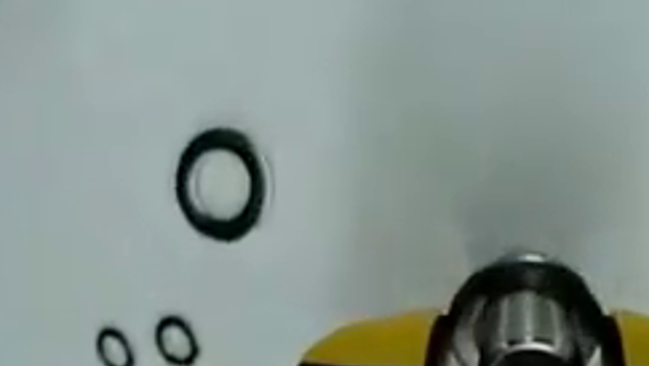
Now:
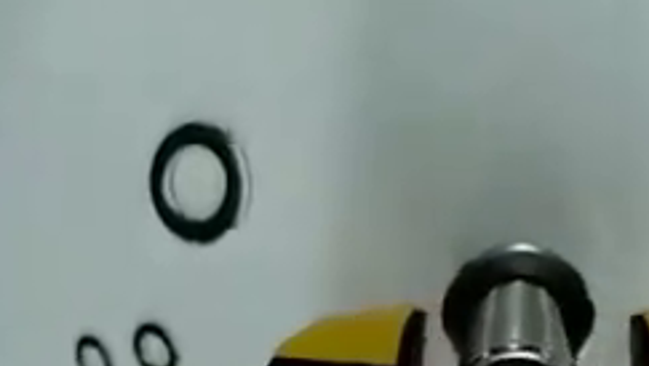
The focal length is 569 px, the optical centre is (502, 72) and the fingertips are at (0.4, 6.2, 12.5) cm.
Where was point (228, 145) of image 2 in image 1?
[252, 150]
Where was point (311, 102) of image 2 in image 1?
[329, 113]
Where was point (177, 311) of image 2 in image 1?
[199, 305]
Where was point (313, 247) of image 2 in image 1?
[328, 246]
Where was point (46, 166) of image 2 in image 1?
[68, 165]
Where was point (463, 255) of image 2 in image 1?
[475, 261]
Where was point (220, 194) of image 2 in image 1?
[244, 196]
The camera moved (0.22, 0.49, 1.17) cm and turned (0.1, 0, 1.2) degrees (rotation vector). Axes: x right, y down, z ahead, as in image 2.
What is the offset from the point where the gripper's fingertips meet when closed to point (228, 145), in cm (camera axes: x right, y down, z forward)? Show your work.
In image 1: (252, 150)
Lens distortion: too large to triangulate
Depth by eye: about 14.6 cm
Right of the camera: about -7.7 cm
Down from the camera: about 2.1 cm
From the fingertips = (right, down, depth) - fingertips = (-7.7, 2.1, 14.6) - (0.4, 6.2, 12.5) = (-8.1, -4.1, 2.1) cm
Would the fingertips close on that exact spot? no
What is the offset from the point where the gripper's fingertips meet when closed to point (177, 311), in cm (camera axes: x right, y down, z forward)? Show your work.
In image 1: (199, 305)
Lens distortion: too large to triangulate
Depth by eye: about 13.7 cm
Right of the camera: about -9.6 cm
Down from the camera: about 7.0 cm
From the fingertips = (right, down, depth) - fingertips = (-9.6, 7.0, 13.7) - (0.4, 6.2, 12.5) = (-10.0, 0.8, 1.2) cm
Would the fingertips close on that exact spot? no
